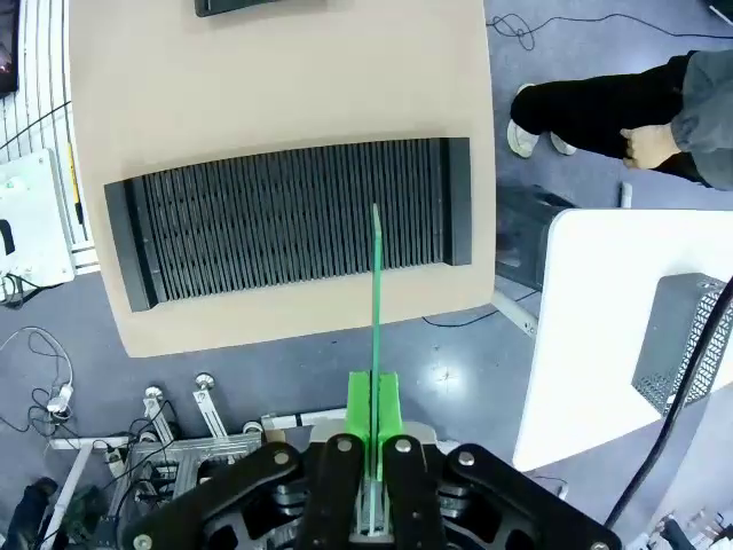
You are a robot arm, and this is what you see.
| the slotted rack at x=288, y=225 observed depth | 20.9 inches |
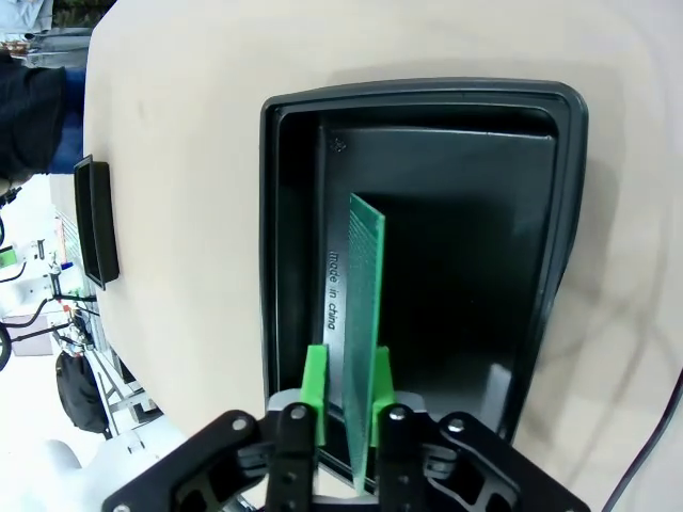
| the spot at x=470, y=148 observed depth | 5.5 inches |
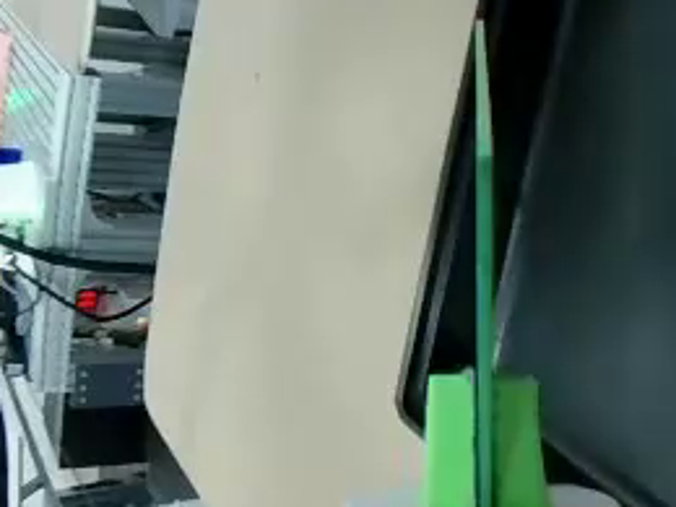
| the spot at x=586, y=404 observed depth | 11.7 inches |
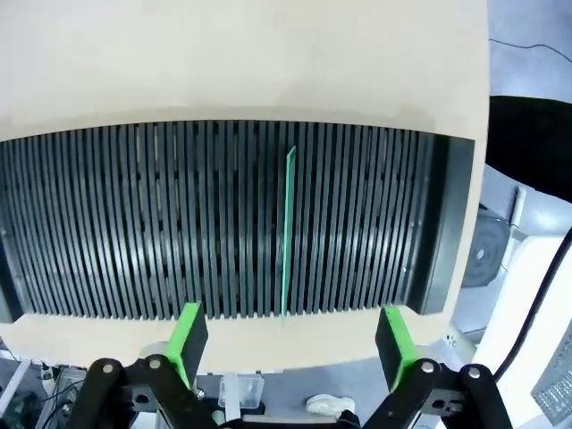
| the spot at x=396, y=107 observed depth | 10.9 inches |
